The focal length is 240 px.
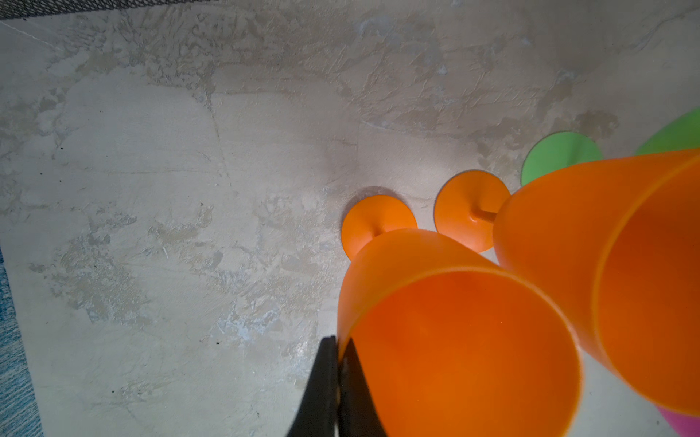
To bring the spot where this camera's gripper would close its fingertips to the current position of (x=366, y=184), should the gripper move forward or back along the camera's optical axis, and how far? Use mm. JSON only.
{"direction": "forward", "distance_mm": 146}

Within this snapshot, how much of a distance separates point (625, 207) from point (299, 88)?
0.23 metres

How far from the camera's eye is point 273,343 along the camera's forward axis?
0.869 ft

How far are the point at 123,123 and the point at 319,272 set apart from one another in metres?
0.24

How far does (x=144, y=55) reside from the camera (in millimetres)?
236

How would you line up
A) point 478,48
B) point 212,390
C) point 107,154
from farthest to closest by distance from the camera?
point 212,390, point 107,154, point 478,48

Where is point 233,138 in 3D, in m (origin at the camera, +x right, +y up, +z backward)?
(-0.103, 0.068, -0.241)

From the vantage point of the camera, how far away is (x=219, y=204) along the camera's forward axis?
250 mm

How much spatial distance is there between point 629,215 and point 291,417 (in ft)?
1.07

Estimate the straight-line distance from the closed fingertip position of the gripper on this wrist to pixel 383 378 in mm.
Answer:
44

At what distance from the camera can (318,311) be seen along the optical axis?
0.26 metres

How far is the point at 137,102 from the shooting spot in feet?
0.79

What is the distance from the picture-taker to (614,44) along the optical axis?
0.22 meters

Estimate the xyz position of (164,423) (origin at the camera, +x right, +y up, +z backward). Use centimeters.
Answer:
(-20.0, -22.9, -28.2)

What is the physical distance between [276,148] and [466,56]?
0.640 ft

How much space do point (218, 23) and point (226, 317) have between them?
27.5cm

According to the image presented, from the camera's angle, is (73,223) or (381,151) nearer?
(381,151)

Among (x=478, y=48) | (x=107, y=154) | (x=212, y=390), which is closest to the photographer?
(x=478, y=48)

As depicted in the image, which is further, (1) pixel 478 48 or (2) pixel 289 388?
(2) pixel 289 388

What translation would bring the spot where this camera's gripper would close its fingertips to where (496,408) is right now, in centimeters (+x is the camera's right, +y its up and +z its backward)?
(6.5, -2.5, -0.5)

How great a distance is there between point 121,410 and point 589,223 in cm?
44.5

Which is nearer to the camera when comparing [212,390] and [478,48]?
[478,48]

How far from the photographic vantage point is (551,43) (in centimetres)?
22.2

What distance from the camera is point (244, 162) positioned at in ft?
0.80

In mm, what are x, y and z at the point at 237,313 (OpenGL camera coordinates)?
(-108, -101, -263)

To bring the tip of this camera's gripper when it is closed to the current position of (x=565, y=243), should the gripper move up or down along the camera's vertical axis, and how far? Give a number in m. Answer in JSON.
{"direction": "up", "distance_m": 0.040}

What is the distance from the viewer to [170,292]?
0.26 meters
